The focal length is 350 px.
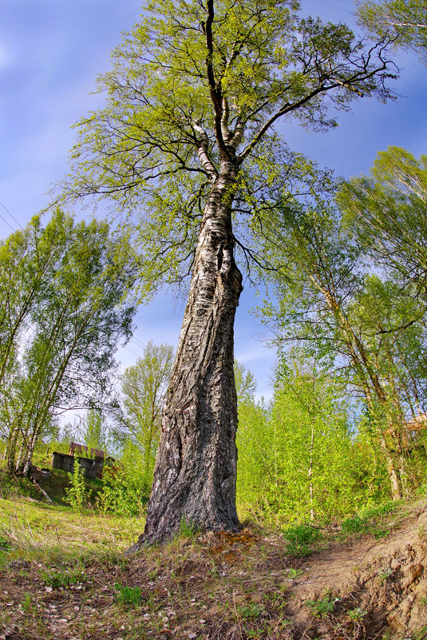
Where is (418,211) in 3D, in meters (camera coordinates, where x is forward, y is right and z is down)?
(11.84, 6.97, -3.69)

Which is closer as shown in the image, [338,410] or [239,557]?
[239,557]

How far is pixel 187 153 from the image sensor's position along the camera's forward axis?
7.89 meters

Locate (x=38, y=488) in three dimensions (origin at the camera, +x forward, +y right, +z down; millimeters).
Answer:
(13547, -6794, 6545)

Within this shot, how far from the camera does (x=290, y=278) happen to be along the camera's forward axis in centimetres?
771

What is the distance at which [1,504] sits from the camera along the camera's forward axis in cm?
722

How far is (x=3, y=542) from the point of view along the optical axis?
3379mm

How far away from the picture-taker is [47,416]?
13711 mm

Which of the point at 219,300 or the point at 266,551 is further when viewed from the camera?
the point at 219,300

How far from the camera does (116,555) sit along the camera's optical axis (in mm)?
2895

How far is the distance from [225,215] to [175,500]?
147 inches

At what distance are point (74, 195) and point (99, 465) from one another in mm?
18228

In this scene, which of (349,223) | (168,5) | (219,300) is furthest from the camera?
(349,223)

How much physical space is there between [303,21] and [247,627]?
8.19 meters

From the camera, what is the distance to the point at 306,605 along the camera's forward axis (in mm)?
2016

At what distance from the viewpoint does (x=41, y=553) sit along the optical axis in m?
2.85

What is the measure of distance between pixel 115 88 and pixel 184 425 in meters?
6.65

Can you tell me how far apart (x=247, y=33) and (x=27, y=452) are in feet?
48.4

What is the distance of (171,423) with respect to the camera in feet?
11.6

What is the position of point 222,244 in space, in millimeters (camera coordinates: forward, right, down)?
(4758, 120, -1024)

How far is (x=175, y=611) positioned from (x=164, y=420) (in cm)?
172

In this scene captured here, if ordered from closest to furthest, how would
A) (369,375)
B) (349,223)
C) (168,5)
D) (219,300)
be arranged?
1. (219,300)
2. (168,5)
3. (369,375)
4. (349,223)

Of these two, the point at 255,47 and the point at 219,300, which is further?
the point at 255,47
